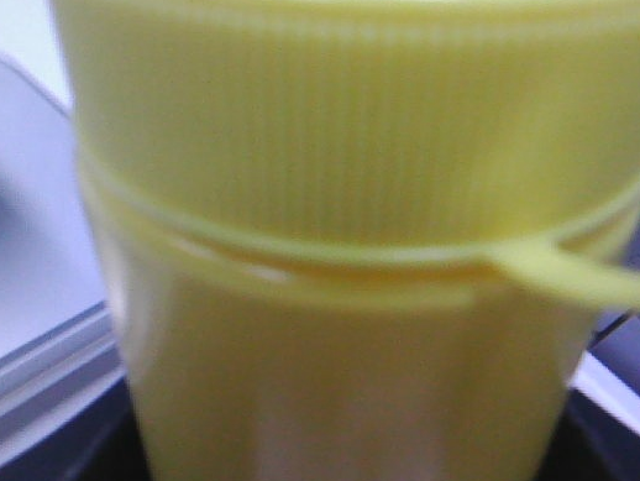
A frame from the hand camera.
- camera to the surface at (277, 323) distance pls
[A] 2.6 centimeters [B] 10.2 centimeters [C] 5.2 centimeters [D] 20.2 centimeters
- C
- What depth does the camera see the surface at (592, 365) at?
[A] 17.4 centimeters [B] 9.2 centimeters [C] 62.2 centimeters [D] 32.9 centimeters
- D
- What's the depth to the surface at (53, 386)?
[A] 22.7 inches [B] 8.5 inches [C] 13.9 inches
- B
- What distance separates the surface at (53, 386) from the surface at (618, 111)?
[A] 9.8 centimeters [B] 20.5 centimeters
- B
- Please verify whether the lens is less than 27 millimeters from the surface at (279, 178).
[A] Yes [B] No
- B
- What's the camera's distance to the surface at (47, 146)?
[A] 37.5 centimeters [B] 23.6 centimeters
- B
